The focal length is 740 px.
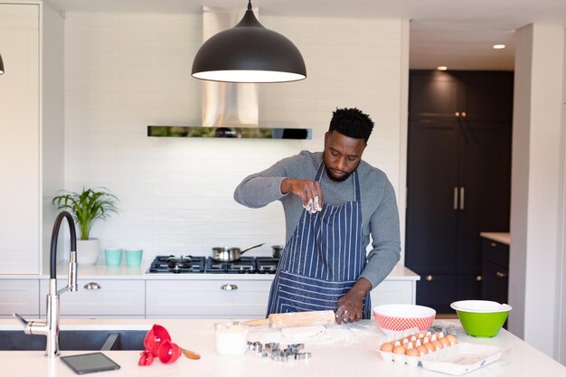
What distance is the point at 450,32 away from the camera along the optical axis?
5008 millimetres

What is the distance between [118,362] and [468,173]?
5434mm

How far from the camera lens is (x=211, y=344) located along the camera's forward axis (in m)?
2.32

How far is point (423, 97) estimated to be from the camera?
6.97m

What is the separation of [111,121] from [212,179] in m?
0.71

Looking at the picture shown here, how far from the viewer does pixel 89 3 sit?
422 cm

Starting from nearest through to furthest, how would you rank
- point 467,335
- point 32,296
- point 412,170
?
point 467,335, point 32,296, point 412,170

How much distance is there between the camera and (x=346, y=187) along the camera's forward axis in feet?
9.62

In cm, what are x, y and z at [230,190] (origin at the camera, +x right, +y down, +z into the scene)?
(-33, 1, 458)

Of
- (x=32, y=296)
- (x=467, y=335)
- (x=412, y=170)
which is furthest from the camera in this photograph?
(x=412, y=170)

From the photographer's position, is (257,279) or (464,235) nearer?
(257,279)

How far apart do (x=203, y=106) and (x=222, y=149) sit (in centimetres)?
38

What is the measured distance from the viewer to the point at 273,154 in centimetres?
457

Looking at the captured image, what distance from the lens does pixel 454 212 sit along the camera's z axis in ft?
23.2

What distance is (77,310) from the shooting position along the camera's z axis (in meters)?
4.03

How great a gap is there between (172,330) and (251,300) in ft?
5.28

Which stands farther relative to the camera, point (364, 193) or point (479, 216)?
point (479, 216)

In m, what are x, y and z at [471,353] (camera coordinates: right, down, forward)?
(0.56, 0.49, 2.21)

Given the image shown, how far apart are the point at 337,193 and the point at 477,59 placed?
379 centimetres

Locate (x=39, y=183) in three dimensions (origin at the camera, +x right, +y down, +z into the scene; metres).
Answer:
(-1.35, -0.03, 4.09)

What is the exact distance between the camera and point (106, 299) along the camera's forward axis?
403 cm

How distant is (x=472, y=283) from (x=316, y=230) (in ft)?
15.1

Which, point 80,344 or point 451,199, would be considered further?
point 451,199
